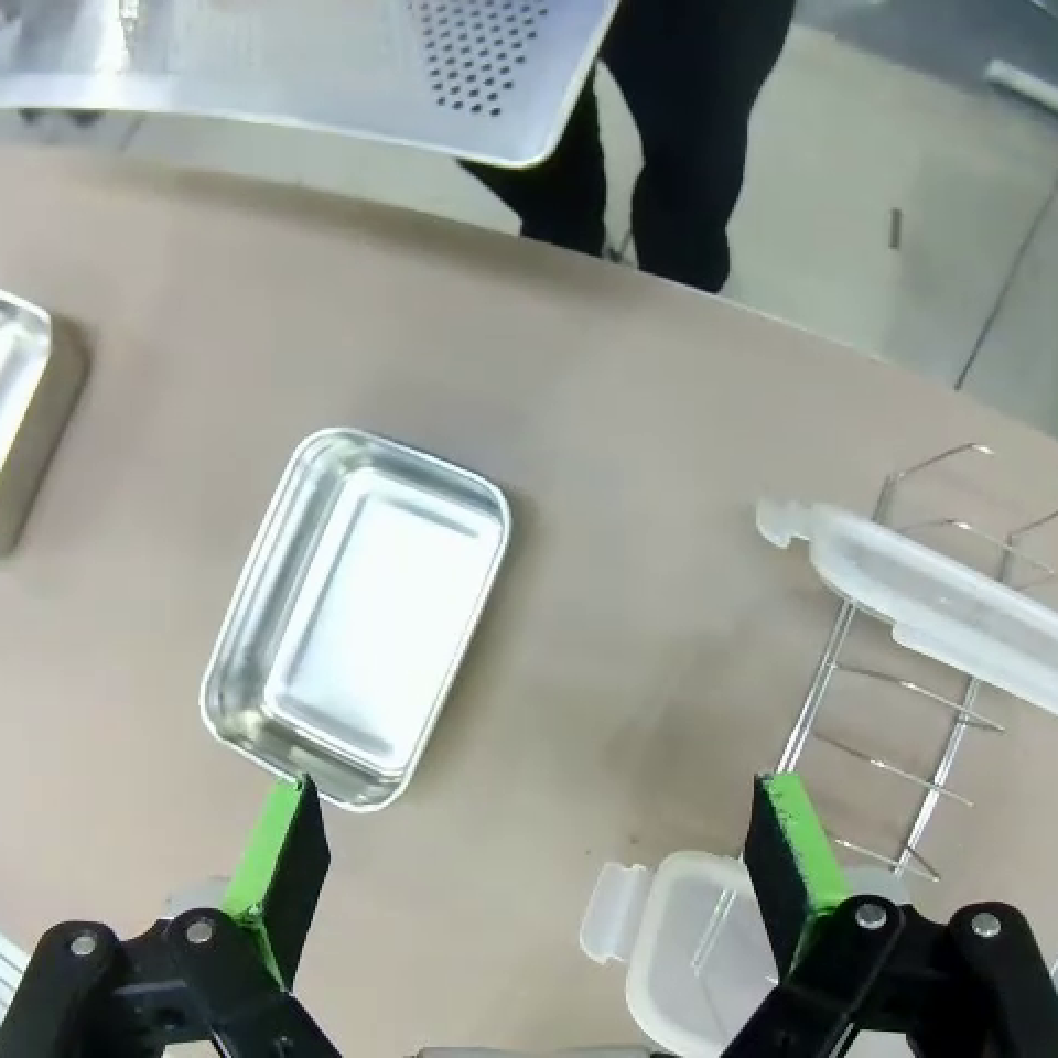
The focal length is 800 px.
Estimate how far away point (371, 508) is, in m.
0.459
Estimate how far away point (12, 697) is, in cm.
49.9
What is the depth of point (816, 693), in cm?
40.4
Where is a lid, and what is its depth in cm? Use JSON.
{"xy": [995, 649], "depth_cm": 24.2}
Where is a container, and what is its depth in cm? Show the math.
Position in the image: (382, 538)
Edges: (244, 573), (460, 661)
Apparent size = √((460 − 244)² + (661 − 573)²) = 233 px
Actual size ≈ 12.8 cm
Depth = focal length × actual size / apparent size = 800 × 12.8 / 233 = 43.9 cm
